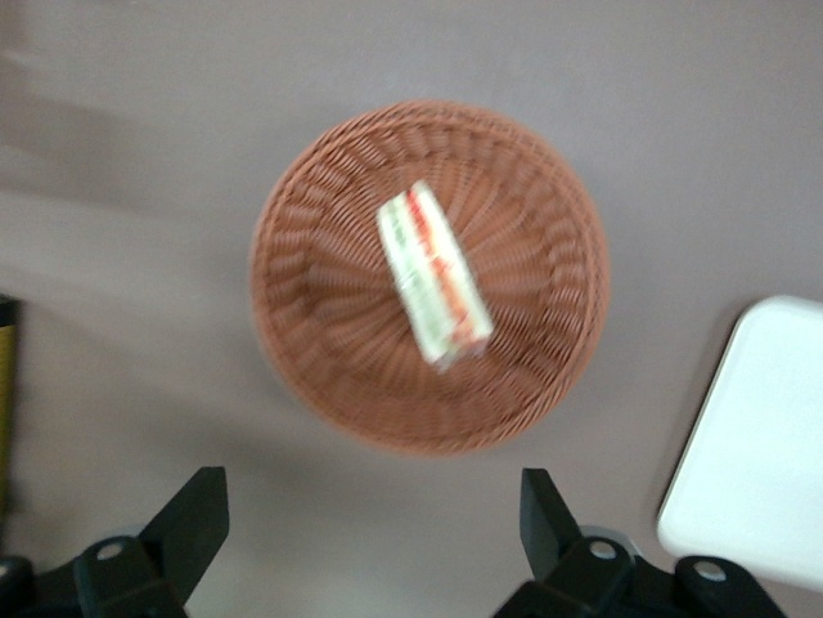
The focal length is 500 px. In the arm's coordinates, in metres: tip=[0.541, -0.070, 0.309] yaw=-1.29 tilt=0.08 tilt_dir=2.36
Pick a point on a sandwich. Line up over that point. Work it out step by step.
Sandwich: pixel (434, 272)
Spot straight below the gripper: (414, 332)
Gap right in the picture ~ 0.013 m
Gap up in the picture ~ 0.042 m
Picture right, in the arm's axes = (cos(yaw), sin(yaw)) = (cos(-1.29), sin(-1.29)) = (0.277, -0.961)
Picture up, in the arm's axes = (-sin(yaw), cos(yaw)) = (0.961, 0.277)
Move = gap right * picture right + gap up * picture up = 0.013 * (0.277, -0.961) + 0.042 * (0.961, 0.277) = (0.044, -0.001) m
New position = tip + move = (0.541, -0.070) + (0.044, -0.001) = (0.585, -0.071) m
Distance to move = sqrt(0.044**2 + (-0.001)**2) = 0.044 m
Lined up to begin with (within 0.02 m)? 0.044 >= 0.02, so no
